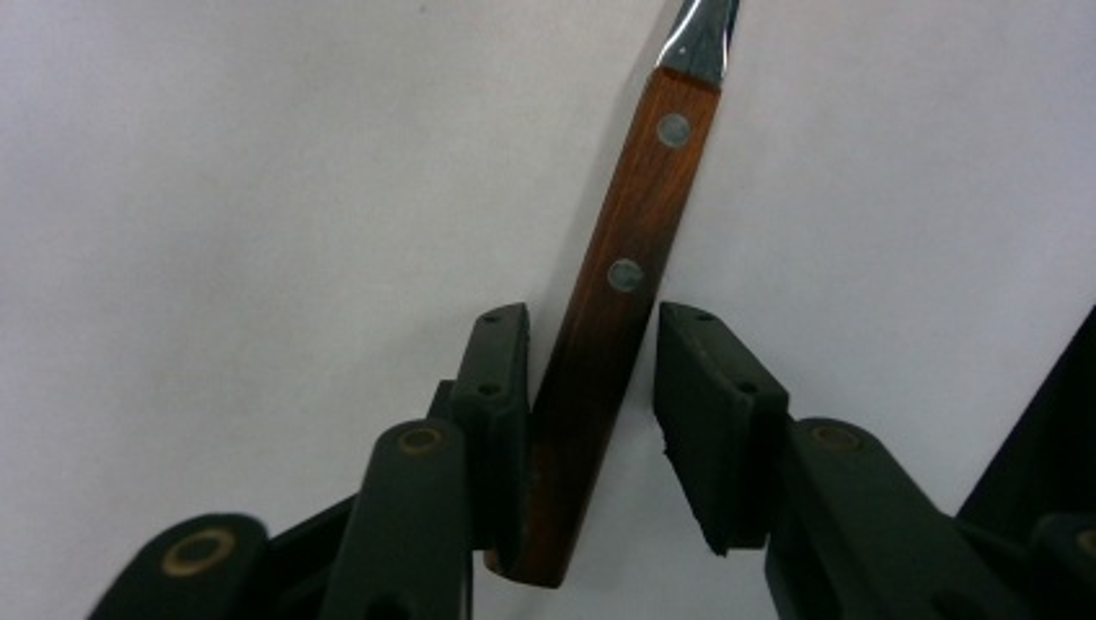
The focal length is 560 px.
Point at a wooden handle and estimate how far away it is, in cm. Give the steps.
Pixel: (582, 386)
Edges: (520, 578), (685, 78)
Apparent size = √((685 − 520)² + (578 − 78)²) = 527 px
Actual size ≈ 9.2 cm
Depth = focal length × actual size ÷ apparent size = 560 × 9.2 ÷ 527 = 9.8 cm
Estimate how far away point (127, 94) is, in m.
0.107
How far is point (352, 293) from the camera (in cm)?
11.1
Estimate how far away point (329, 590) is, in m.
0.046
